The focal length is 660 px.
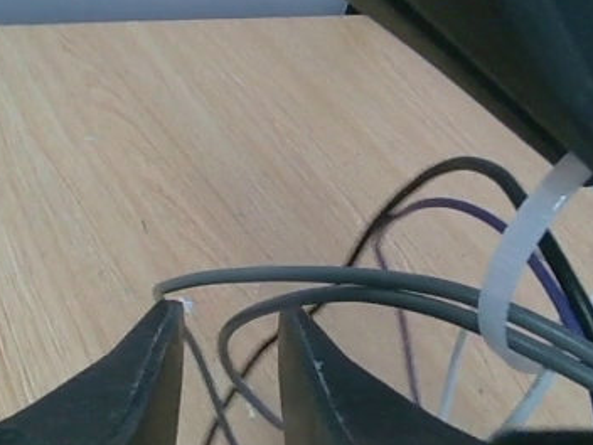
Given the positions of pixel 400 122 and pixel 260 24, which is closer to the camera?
pixel 400 122

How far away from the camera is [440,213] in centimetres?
47.1

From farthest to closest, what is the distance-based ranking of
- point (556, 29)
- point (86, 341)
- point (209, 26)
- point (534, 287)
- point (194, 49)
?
point (209, 26), point (194, 49), point (534, 287), point (86, 341), point (556, 29)

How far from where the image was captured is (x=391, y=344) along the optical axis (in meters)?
0.364

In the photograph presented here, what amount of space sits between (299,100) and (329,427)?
18.40 inches

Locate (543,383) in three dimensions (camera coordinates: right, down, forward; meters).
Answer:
(0.132, 0.086, 0.360)

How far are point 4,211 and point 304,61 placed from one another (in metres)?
0.317

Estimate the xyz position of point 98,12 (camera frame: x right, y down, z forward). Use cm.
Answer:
(-17.8, -18.8, 58.5)

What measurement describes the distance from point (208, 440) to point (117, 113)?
9.72 inches

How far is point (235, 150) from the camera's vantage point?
17.87 inches

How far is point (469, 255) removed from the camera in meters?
0.447

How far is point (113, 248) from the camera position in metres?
0.353

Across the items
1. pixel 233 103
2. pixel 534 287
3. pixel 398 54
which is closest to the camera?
pixel 534 287

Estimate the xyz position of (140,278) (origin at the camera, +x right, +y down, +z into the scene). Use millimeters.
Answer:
(-82, 30, 344)

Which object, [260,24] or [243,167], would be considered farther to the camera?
[260,24]

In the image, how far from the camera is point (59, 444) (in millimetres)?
69

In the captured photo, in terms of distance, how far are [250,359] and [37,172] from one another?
169 millimetres

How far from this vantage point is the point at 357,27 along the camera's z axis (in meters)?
0.671

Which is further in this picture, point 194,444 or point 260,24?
point 260,24

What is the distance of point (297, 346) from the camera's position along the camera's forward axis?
11.5 centimetres

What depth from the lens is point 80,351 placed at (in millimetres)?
300

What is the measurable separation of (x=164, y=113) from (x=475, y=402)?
0.276 meters

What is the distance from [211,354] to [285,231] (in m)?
0.109
